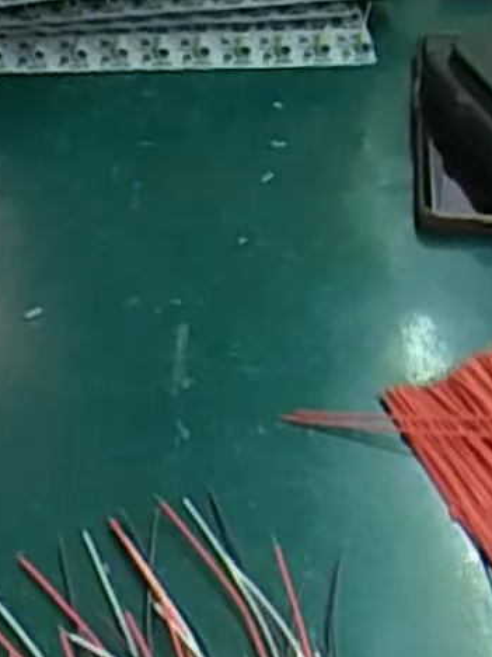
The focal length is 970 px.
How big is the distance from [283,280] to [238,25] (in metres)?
0.200

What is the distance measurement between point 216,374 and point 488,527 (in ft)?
0.399

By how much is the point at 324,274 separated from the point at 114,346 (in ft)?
0.316

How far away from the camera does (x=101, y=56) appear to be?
547 millimetres

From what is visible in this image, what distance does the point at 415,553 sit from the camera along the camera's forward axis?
1.075ft

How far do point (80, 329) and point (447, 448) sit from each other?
15.8cm

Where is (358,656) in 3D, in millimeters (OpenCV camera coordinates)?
(36, 104, 302)

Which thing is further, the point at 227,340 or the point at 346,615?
the point at 227,340

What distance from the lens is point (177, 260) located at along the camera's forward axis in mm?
429

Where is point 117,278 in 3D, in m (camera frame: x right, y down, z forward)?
(-0.055, -0.021, 0.423)

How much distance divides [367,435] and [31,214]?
0.635 feet

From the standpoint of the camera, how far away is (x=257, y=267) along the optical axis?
43.0cm

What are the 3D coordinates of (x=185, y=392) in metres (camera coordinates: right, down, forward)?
(-0.024, 0.025, 0.380)

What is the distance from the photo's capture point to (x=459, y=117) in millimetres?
469

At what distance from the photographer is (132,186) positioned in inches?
18.45

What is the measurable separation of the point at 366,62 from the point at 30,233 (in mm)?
221

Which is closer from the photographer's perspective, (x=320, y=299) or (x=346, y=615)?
(x=346, y=615)

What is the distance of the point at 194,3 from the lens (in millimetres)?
550

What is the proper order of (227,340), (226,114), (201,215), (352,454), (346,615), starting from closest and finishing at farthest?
1. (346,615)
2. (352,454)
3. (227,340)
4. (201,215)
5. (226,114)

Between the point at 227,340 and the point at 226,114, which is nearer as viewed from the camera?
the point at 227,340

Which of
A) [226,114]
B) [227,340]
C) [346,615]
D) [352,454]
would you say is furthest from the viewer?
[226,114]

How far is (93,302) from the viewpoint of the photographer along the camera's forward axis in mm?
414

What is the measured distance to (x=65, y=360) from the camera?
0.397 metres
